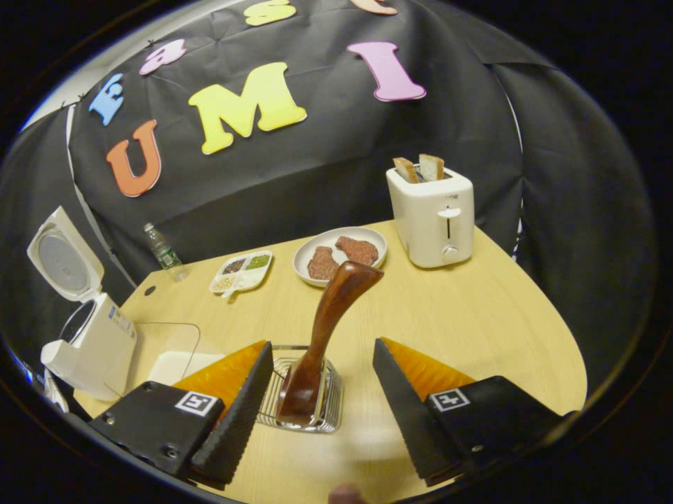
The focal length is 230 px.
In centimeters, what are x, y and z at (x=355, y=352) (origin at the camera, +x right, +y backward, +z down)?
(2.7, -27.6, 15.2)

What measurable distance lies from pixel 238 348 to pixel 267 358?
24.9 cm

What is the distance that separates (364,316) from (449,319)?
0.424 ft

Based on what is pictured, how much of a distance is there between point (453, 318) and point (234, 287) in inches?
17.24

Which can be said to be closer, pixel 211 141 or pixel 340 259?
pixel 340 259

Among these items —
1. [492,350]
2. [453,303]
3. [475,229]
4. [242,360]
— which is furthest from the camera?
[475,229]

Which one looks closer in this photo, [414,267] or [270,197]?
[414,267]

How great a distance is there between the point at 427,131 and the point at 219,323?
2.634ft

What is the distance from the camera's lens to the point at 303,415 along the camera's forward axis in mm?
134

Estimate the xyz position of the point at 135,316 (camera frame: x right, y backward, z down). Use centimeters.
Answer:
(-61.5, -45.8, 22.6)

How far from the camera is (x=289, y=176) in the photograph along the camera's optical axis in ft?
2.047

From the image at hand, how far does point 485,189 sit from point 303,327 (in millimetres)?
772

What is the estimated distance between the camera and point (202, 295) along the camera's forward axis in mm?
486

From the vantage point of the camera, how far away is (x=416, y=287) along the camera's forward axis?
0.357 metres

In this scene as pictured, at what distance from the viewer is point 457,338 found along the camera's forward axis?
24.8 centimetres

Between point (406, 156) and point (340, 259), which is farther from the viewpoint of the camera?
point (406, 156)

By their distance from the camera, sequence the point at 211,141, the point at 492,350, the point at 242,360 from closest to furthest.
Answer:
the point at 242,360
the point at 492,350
the point at 211,141

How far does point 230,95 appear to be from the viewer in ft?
1.610

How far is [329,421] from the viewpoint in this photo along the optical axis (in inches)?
6.11

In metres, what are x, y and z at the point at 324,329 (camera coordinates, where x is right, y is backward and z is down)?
(-0.008, -0.155, 0.063)

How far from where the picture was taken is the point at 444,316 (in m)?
0.287

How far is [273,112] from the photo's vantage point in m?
0.535

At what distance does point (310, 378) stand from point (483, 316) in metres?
0.255
